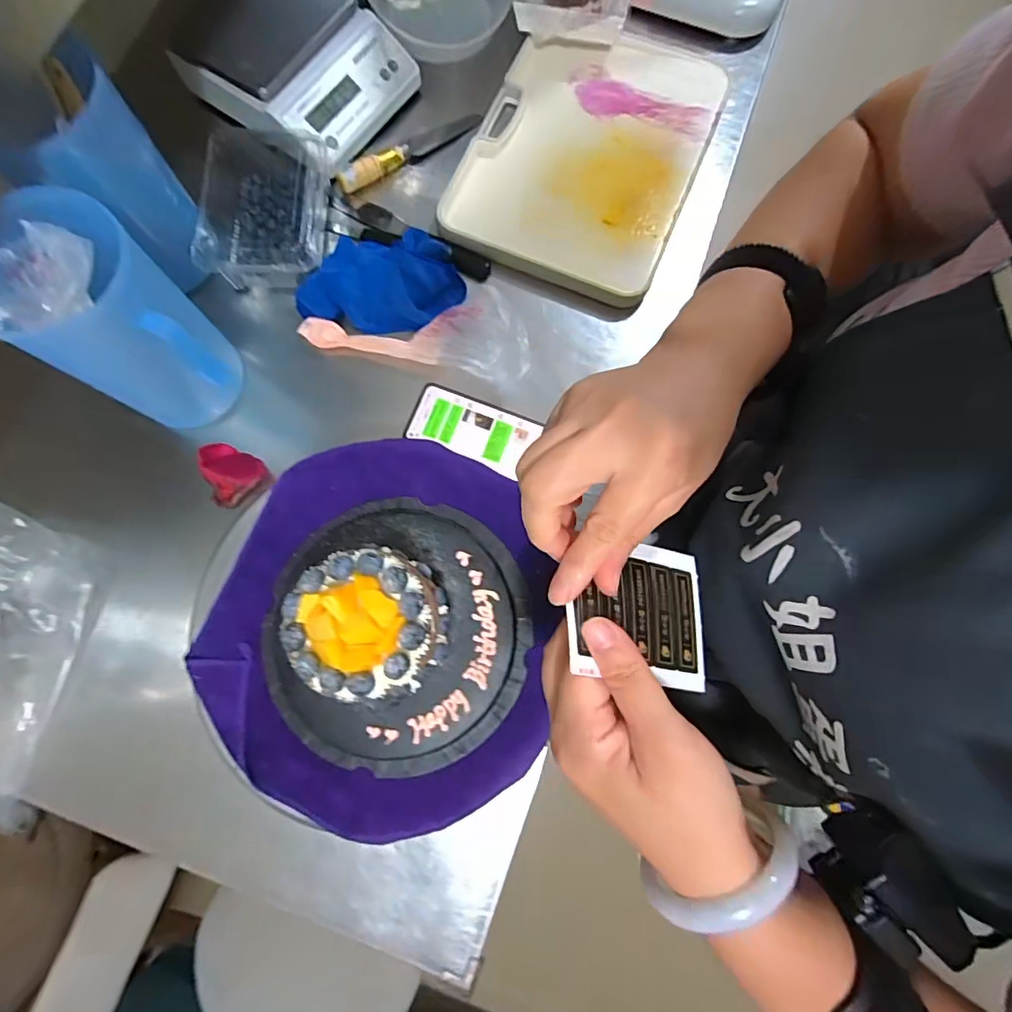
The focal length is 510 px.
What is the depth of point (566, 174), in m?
0.620
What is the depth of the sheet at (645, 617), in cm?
25.1
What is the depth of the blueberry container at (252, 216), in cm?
58.5
